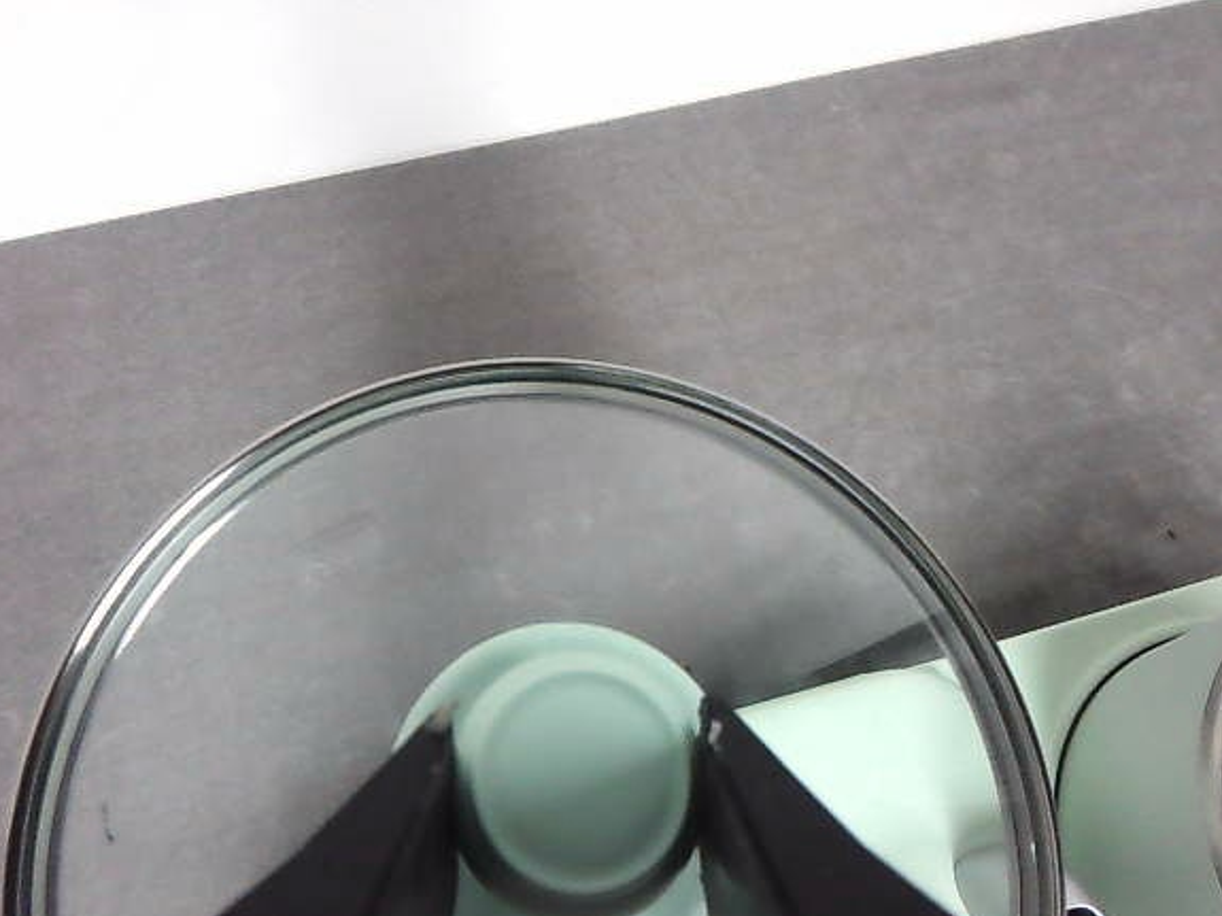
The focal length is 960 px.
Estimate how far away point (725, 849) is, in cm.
10.0
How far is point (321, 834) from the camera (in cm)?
9.0
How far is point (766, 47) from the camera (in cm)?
50.0
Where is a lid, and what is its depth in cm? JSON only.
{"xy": [795, 623], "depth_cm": 37.1}
